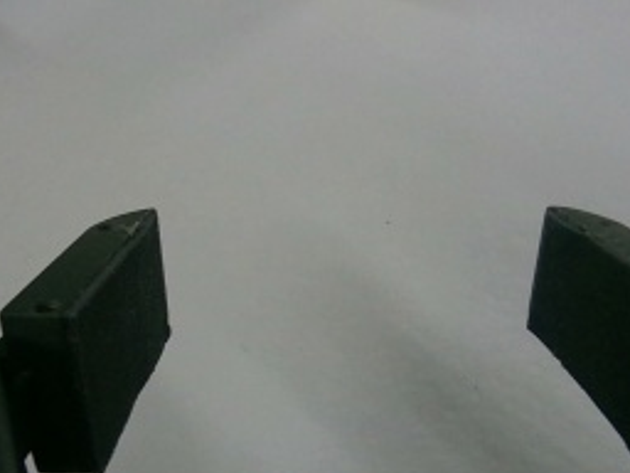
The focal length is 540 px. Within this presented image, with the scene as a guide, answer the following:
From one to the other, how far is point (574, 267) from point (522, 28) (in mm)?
154

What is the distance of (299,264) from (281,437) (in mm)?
53

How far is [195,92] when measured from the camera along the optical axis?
228 mm

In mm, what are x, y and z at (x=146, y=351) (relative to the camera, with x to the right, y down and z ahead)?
(-29, 20, 93)

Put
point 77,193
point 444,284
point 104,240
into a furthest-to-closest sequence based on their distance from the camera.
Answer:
point 77,193 > point 444,284 > point 104,240

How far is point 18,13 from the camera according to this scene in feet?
0.96

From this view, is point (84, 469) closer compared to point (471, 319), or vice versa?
point (84, 469)

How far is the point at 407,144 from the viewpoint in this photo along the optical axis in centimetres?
19.0

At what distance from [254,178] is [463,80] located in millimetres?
87

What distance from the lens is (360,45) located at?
0.739ft

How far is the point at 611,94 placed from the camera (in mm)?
185

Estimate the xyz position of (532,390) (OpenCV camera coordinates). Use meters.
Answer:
(0.056, 0.039, 0.136)

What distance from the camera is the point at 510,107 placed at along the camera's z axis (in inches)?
7.52

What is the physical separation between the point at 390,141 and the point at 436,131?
1.7 cm

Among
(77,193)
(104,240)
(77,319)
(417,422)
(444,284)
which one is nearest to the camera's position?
(77,319)

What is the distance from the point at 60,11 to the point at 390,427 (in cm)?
27.5

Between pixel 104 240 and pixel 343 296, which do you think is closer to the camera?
pixel 104 240

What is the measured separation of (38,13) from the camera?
0.952ft

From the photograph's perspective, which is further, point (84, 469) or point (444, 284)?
point (444, 284)

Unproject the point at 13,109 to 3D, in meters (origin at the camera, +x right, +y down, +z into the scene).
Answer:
(-0.140, -0.059, 0.248)

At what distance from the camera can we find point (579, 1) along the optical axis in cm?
21.5

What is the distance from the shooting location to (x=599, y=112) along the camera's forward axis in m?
0.18
